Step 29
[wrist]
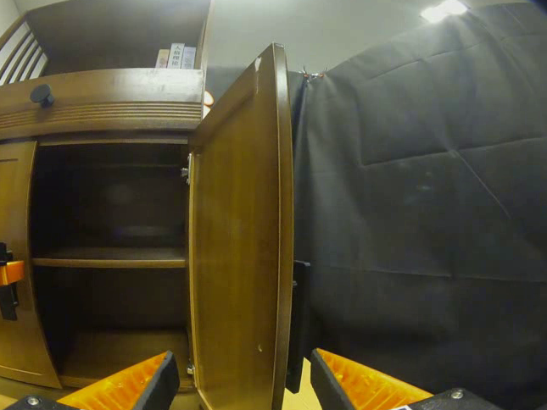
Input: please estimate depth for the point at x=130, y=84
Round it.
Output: Around 0.40 m.
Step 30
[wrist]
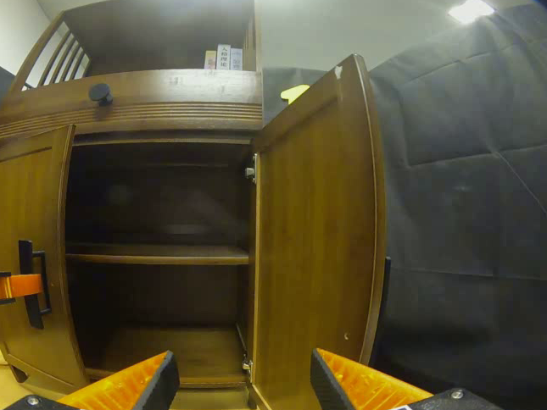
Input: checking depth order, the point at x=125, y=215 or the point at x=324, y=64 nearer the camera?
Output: The point at x=125, y=215.
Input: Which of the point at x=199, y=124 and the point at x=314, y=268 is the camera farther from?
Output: The point at x=199, y=124.
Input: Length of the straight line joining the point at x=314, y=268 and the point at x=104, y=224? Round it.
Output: Around 0.70 m.
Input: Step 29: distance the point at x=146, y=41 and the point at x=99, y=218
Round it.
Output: Around 0.69 m.
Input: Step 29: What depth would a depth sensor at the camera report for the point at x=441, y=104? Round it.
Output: Around 0.66 m.
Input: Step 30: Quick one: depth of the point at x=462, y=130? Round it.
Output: Around 0.68 m.
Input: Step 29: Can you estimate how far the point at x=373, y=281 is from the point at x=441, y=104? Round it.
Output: Around 0.66 m.
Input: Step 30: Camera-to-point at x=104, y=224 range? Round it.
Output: Around 0.71 m.
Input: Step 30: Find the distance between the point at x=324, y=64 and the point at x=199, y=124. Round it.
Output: Around 1.32 m.
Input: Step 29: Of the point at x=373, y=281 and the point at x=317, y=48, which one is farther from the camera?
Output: The point at x=317, y=48.
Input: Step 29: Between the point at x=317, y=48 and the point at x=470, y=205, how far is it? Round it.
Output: Around 1.47 m.
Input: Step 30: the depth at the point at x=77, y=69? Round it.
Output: Around 0.66 m.
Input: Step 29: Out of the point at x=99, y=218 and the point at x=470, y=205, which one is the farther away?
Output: The point at x=99, y=218.
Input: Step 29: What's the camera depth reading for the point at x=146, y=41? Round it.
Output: Around 0.69 m.
